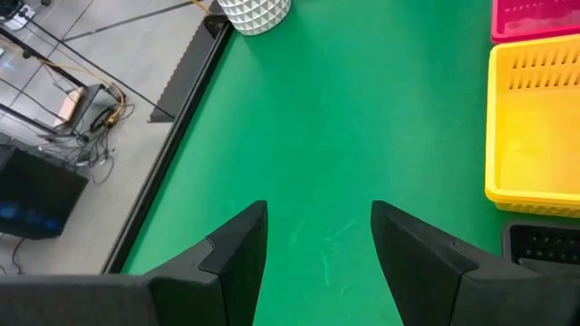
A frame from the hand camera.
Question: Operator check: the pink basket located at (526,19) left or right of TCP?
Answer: Right.

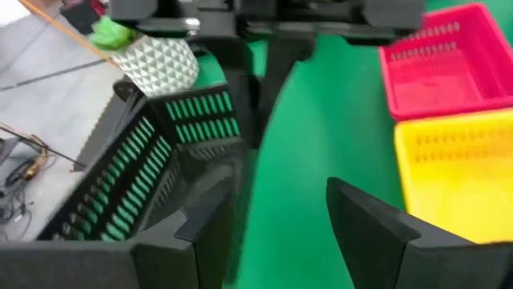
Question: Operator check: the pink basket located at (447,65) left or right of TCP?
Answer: Right.

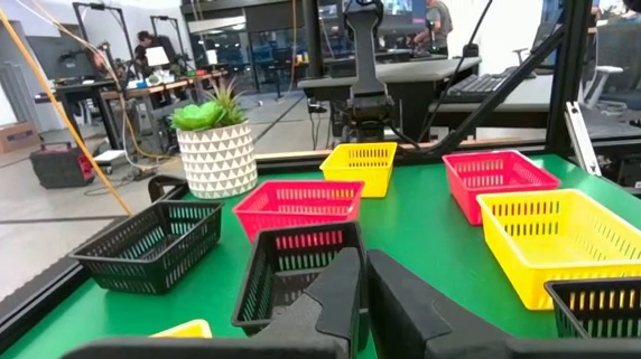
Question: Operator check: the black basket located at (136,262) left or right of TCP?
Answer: Left.

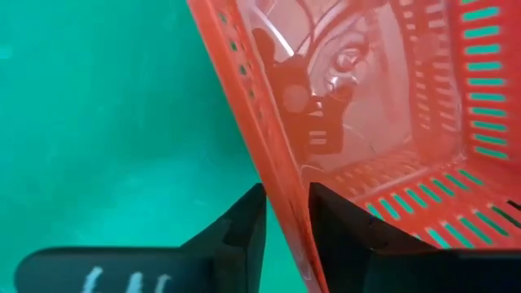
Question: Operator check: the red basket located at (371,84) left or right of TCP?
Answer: Right.

